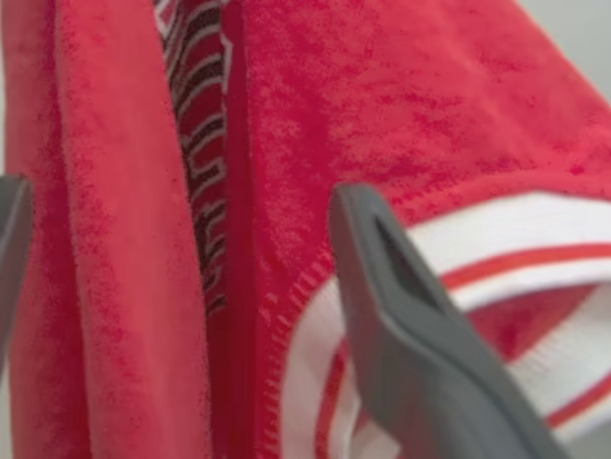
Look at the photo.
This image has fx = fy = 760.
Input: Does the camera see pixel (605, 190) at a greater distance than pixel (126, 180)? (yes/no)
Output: Yes.
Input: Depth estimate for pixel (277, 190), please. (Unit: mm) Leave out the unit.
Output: 143
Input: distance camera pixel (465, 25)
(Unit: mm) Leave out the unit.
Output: 144
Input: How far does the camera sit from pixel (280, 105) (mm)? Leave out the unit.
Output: 138
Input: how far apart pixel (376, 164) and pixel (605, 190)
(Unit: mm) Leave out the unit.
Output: 43
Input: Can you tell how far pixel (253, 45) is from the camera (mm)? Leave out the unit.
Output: 136
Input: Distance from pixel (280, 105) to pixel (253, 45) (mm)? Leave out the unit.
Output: 12
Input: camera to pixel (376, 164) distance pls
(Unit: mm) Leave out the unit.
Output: 140
